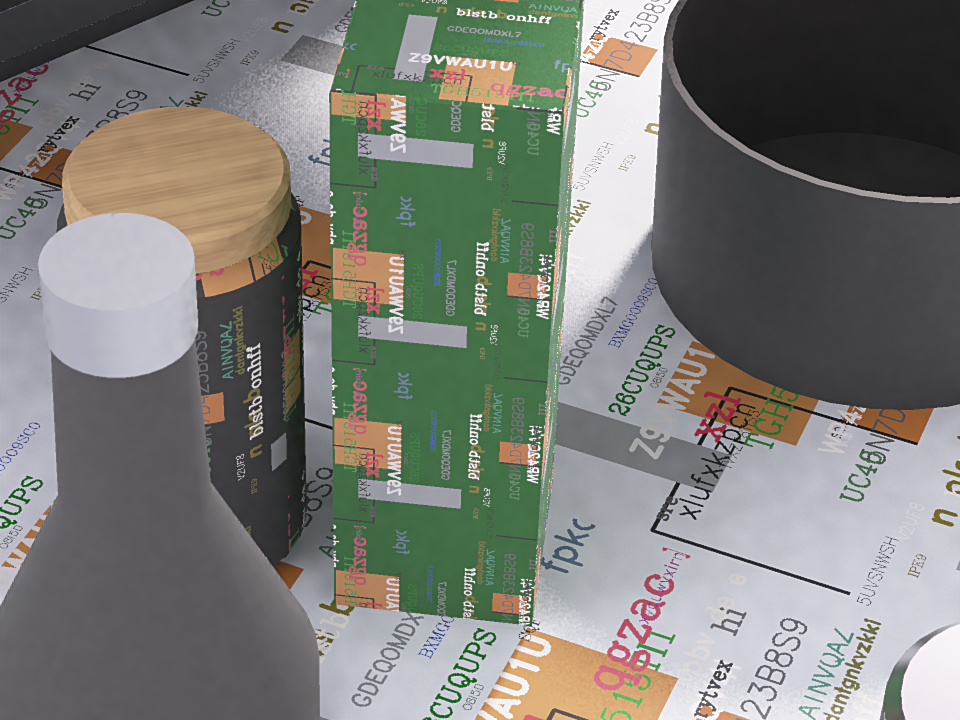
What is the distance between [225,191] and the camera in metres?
0.771

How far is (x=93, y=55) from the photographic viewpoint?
3.549 ft

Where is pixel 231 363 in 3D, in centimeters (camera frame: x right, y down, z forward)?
(-7.5, 0.1, 78.6)

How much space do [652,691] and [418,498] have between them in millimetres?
97

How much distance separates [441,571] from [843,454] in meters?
0.164

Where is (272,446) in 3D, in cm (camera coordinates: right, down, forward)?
(-6.5, 2.7, 82.0)

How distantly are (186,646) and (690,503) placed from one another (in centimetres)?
37.2

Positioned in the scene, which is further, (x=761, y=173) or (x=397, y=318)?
(x=761, y=173)

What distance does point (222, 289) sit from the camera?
76.7 cm

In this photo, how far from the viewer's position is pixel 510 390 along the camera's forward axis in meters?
0.779

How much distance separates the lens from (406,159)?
28.65 inches

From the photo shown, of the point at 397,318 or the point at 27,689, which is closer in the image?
the point at 27,689

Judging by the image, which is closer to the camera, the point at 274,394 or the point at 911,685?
the point at 911,685

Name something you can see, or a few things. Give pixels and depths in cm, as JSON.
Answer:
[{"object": "box", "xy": [449, 298], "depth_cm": 75.9}]

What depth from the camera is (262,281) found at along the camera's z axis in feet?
2.541

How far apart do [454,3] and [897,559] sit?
256 mm

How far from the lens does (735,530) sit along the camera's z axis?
2.893 feet

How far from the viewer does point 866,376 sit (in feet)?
3.020
